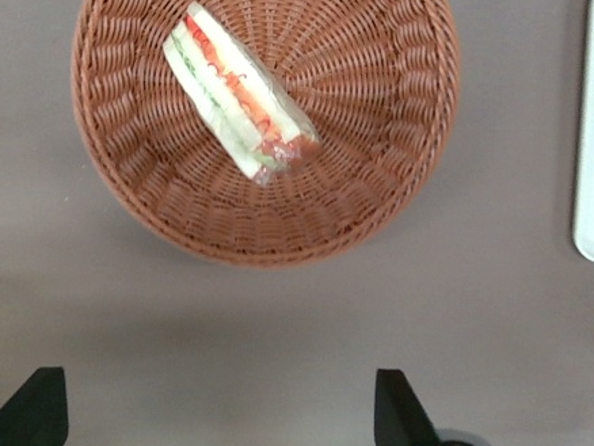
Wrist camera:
Q1. Distance of the sandwich seen at (239, 92) from the lens?
A: 99.5 centimeters B: 49.9 centimeters C: 35.4 centimeters D: 70.5 centimeters
A1. C

Q2. Estimate depth: the surface at (312, 224).
A: 46.1 centimeters B: 23.7 centimeters C: 89.7 centimeters
A2. A

Q3. depth from camera for the basket seen at (370, 10)
A: 147.8 centimeters B: 42.3 centimeters C: 79.0 centimeters
A3. B

Q4. Of the surface at (407, 339) and the surface at (41, 103), which sits deeper in the scene?
A: the surface at (41, 103) B: the surface at (407, 339)
A4. B

Q5. Pick the nearer of the surface at (453, 98) and the surface at (450, 343).
A: the surface at (450, 343) B: the surface at (453, 98)
A5. B

Q6. Is the surface at (497, 26) or is the surface at (267, 275) the farther one from the camera?
A: the surface at (267, 275) B: the surface at (497, 26)
A6. A

Q7. How far off is the surface at (450, 343) from the basket seen at (370, 10)?
A: 23.4 centimeters B: 33.7 centimeters
A7. B

